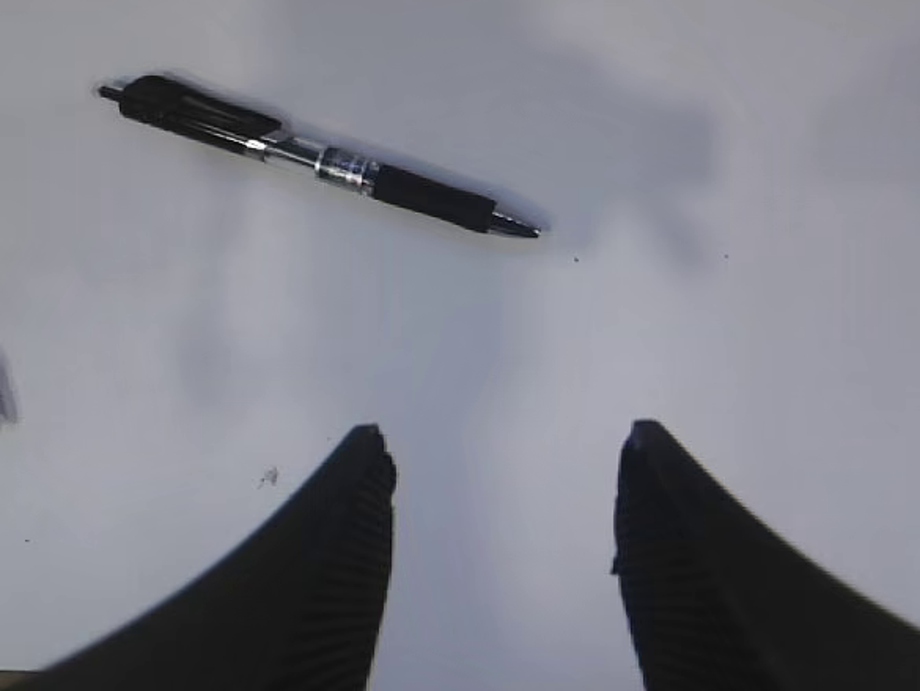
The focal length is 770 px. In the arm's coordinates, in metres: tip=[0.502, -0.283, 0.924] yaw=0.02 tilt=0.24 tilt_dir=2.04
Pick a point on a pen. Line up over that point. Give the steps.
Pen: pixel (169, 104)
Going straight down, the gripper lands at: (535, 277)
Error right in the image ~ -0.116 m
Error up in the image ~ 0.054 m
Image right, in the arm's axes = (cos(yaw), sin(yaw)) = (cos(0.02), sin(0.02)) = (1.000, 0.020)
Image up, in the arm's axes = (-sin(yaw), cos(yaw)) = (-0.020, 1.000)
Move = error right * image right + error up * image up = -0.116 * (1.000, 0.020) + 0.054 * (-0.020, 1.000) = (-0.117, 0.052) m
New position = tip + move = (0.502, -0.283) + (-0.117, 0.052) = (0.385, -0.231) m
Length of the move = sqrt((-0.117)**2 + 0.052**2) = 0.128 m
Already lined up (within 0.02 m)? 0.128 >= 0.02, so no
